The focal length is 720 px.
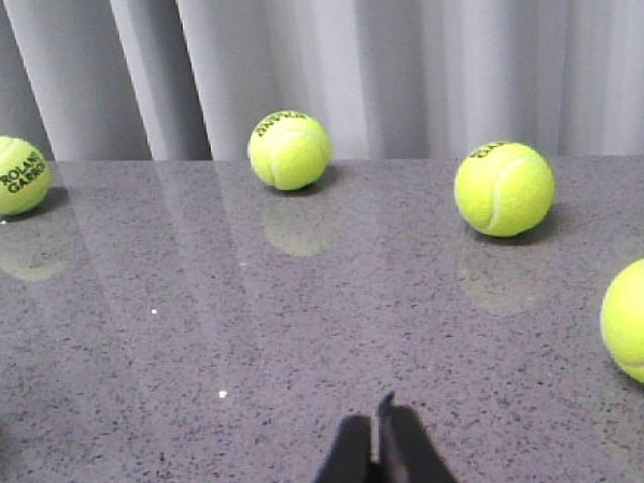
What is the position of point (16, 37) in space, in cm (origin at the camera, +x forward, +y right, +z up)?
(71.2, -28.3, 19.0)

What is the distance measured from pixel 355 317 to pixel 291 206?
0.184 metres

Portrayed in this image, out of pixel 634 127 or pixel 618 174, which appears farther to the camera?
pixel 634 127

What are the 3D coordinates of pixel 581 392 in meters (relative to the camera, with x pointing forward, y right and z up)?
(0.343, 0.127, -0.074)

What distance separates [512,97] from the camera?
2.037 ft

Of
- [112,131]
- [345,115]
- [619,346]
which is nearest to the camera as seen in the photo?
[619,346]

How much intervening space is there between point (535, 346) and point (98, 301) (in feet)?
0.952

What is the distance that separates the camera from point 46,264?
562 mm

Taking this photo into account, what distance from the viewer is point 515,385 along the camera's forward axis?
35.6 cm

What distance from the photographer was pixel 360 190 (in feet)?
1.994

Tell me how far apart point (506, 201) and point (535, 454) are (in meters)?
0.194

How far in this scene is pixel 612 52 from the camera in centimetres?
58.4

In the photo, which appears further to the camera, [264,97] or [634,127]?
[264,97]

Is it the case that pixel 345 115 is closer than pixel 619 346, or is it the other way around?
pixel 619 346

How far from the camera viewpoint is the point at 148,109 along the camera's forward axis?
2.363 feet

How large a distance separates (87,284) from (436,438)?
29.6 centimetres

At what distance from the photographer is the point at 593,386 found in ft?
1.136

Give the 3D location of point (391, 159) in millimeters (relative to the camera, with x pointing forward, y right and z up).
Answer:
(660, 64, 75)

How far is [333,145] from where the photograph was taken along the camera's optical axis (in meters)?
0.689

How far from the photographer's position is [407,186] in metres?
0.604

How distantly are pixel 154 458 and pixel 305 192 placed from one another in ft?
1.031

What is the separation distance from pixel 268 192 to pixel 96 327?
21.3 cm

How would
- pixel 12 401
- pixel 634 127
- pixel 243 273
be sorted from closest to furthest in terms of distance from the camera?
pixel 12 401 → pixel 243 273 → pixel 634 127
